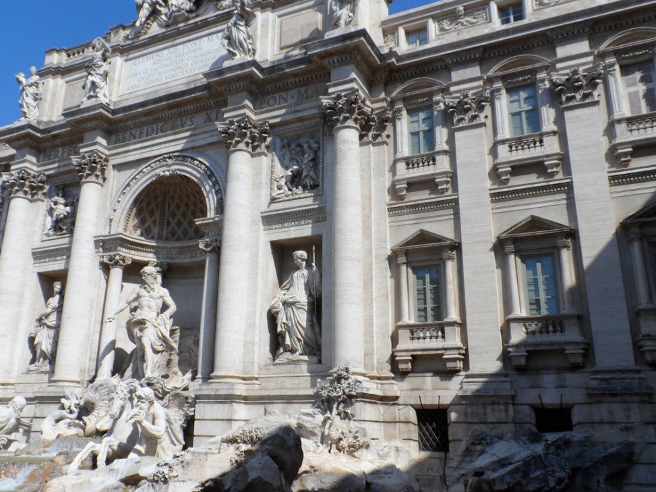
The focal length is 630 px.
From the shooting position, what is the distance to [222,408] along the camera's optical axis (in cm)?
1710

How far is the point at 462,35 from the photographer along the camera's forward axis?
62.7 ft

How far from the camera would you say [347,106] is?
60.0ft

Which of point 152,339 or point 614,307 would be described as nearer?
point 614,307

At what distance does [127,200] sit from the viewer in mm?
22038

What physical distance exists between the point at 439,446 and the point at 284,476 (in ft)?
19.8

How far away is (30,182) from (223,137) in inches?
353

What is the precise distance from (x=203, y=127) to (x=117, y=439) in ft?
34.8

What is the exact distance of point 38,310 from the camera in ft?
74.6

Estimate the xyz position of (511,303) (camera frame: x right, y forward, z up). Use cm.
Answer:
(463, 1619, -145)

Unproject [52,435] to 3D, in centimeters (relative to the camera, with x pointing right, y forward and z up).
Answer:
(-779, 1780, -537)

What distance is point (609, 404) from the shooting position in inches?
573

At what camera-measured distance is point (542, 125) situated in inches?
677

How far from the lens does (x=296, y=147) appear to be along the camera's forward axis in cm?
1983

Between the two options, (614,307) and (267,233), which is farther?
(267,233)

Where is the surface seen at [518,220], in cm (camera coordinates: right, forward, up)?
(502, 1680, 69)

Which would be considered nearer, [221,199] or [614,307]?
[614,307]

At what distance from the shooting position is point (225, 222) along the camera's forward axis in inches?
748

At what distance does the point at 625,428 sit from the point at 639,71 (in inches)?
358

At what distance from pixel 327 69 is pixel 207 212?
6.12m

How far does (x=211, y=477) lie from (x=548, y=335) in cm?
873
